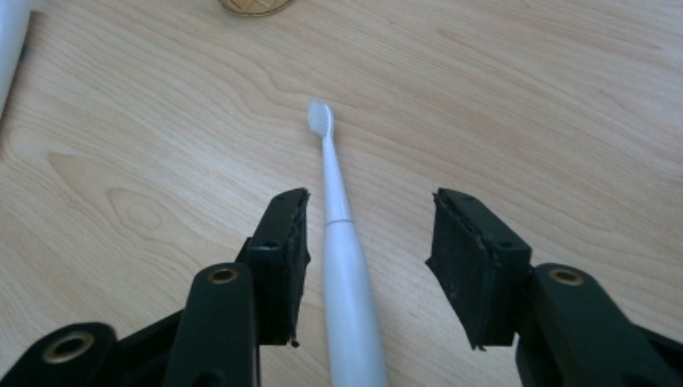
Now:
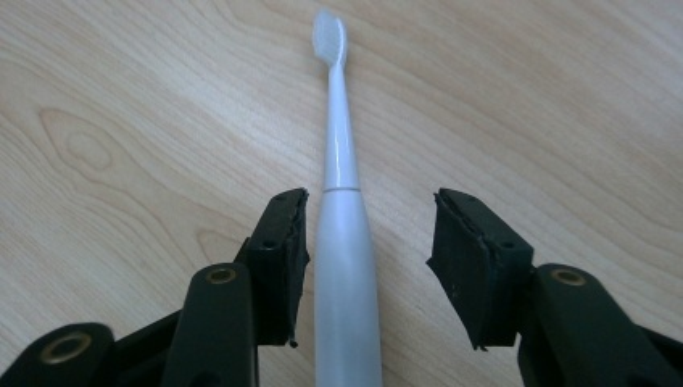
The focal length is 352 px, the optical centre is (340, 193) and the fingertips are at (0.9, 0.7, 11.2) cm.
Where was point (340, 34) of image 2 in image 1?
[328, 114]
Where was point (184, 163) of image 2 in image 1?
[217, 219]
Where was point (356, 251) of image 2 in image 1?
[352, 265]
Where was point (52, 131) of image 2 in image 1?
[116, 204]
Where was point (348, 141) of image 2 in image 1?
[340, 186]
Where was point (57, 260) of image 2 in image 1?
[117, 303]
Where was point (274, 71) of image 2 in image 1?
[282, 146]
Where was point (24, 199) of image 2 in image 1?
[94, 257]
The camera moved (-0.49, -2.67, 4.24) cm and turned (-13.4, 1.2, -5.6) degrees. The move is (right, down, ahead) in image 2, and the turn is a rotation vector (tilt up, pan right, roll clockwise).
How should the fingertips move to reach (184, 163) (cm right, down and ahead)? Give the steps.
In image 1: (217, 219)
Lens distortion: small
With the camera's turn undone = (217, 219) rotated by (13.4, -1.2, 5.6) degrees = (209, 123)
Shift in y = 123 - 163 = -40 px
Pixels from centre = 123 - 193 = -70 px
Depth = (focal length * move down - pixels from centre * move ahead) / shift = (352 * (-2.67) - (-70) * 4.24) / (-40) = (-939.84 - (-296.8)) / (-40) = -643.04 / (-40) = 16.1 cm
Right of the camera = (x - centre x) * depth / focal length = (184 - 340) * 16.1 / 352 = -7.1 cm
Down from the camera = (y - centre y) * depth / focal length = (163 - 193) * 16.1 / 352 = -1.4 cm
Offset = (right, down, depth) - fingertips = (-7.1, -1.4, 16.1) - (0.9, 0.7, 11.2) = (-8.0, -2.1, 4.9) cm
Would closing now pinch that exact spot? no
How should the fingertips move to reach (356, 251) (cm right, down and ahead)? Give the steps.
In image 1: (352, 265)
Lens distortion: small
With the camera's turn undone = (352, 265) rotated by (13.4, -1.2, 5.6) degrees = (341, 182)
Shift in y = 182 - 251 = -69 px
Pixels from centre = 182 - 193 = -11 px
Depth = (focal length * move down - pixels from centre * move ahead) / shift = (352 * (-2.67) - (-11) * 4.24) / (-69) = (-939.84 - (-46.64)) / (-69) = -893.2 / (-69) = 12.9 cm
Right of the camera = (x - centre x) * depth / focal length = (356 - 340) * 12.9 / 352 = 0.6 cm
Down from the camera = (y - centre y) * depth / focal length = (251 - 193) * 12.9 / 352 = 2.1 cm
Offset = (right, down, depth) - fingertips = (0.6, 2.1, 12.9) - (0.9, 0.7, 11.2) = (-0.3, 1.4, 1.7) cm
Would closing now pinch that exact spot? no
